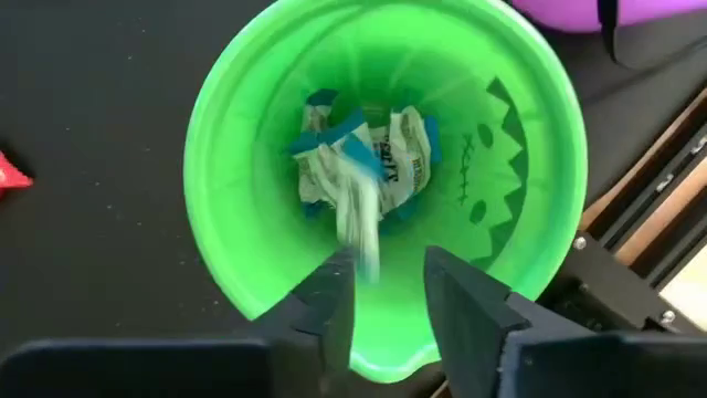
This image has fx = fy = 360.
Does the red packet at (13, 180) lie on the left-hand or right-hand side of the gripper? I'm going with left.
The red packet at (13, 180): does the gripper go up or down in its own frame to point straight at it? Go down.
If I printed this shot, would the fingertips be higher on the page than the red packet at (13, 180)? No.
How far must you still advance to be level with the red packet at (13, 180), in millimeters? Approximately 155 millimeters.
